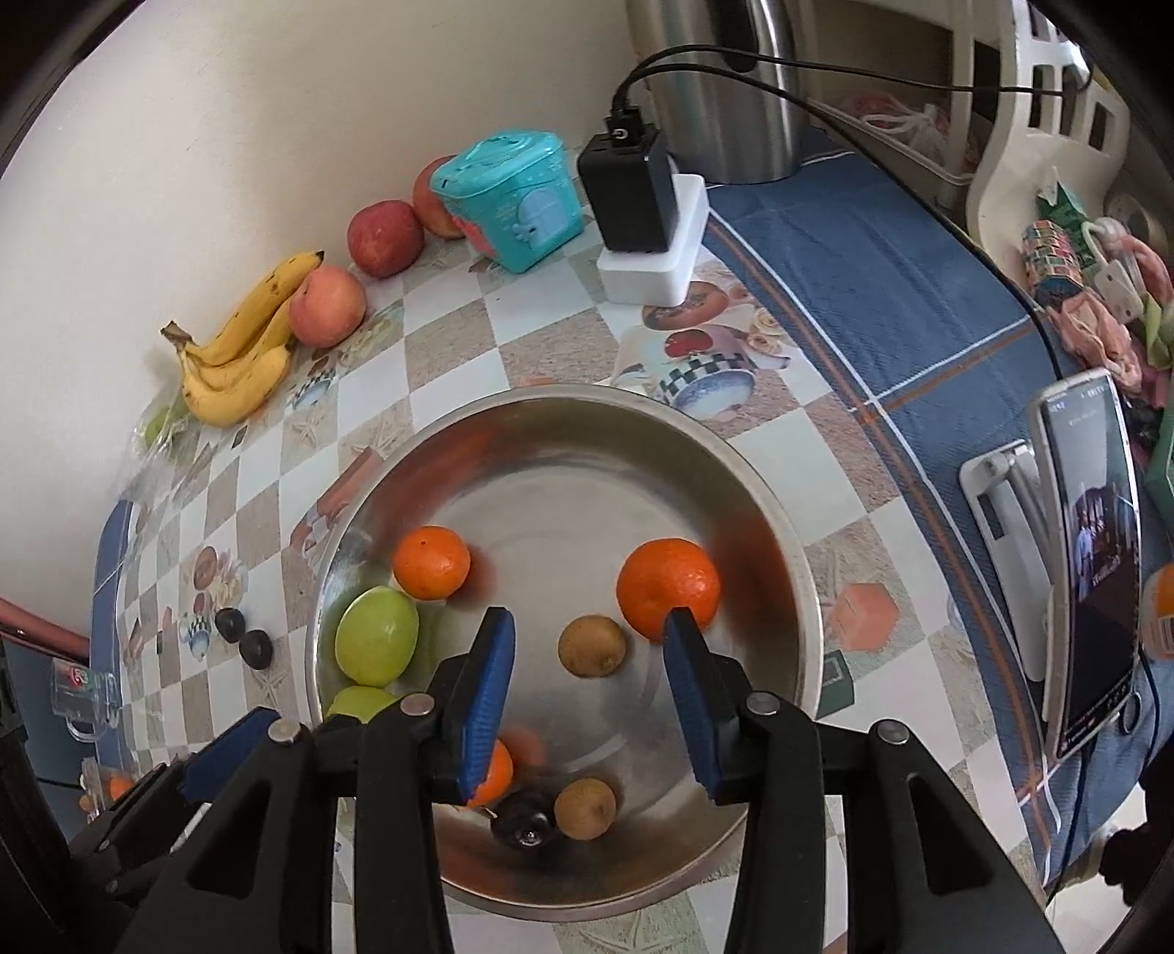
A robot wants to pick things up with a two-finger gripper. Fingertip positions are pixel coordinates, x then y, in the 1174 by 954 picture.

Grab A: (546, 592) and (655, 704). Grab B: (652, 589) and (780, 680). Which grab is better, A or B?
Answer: A

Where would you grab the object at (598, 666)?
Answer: [[546, 649], [651, 647]]

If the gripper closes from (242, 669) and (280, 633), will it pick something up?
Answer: Yes

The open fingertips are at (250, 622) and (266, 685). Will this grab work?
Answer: Yes

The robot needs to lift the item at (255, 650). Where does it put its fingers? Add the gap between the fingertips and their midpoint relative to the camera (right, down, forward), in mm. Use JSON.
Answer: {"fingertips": [[258, 684], [263, 616]], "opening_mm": 48, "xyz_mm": [-221, 99, 237]}

